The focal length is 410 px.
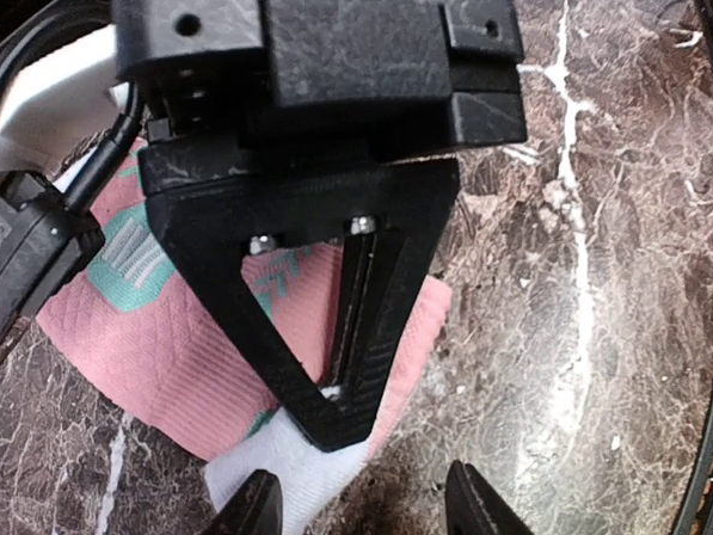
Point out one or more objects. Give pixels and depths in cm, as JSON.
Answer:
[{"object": "pink sock", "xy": [161, 351], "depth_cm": 13.2}]

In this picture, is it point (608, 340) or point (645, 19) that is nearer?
point (608, 340)

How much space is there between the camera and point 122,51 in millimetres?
39

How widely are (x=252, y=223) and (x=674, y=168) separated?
0.21m

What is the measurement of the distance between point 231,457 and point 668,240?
0.19 meters

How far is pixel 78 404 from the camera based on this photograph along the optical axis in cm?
14.1

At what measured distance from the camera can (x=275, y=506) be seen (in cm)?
8.4

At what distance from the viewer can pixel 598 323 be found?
0.14 meters

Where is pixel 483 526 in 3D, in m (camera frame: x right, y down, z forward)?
(0.022, 0.046, 0.060)

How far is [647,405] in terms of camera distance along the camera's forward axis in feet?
0.40

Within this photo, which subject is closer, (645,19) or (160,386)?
(160,386)

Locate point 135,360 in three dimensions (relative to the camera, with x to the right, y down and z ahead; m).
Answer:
(-0.080, 0.033, 0.131)

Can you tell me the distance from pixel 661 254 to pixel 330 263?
143 mm

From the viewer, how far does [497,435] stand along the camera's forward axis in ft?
0.41

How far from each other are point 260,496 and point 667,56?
32.4cm

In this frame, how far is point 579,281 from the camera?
0.14 metres

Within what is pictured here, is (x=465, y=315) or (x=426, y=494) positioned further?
(x=465, y=315)

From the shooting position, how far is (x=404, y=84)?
0.166 ft
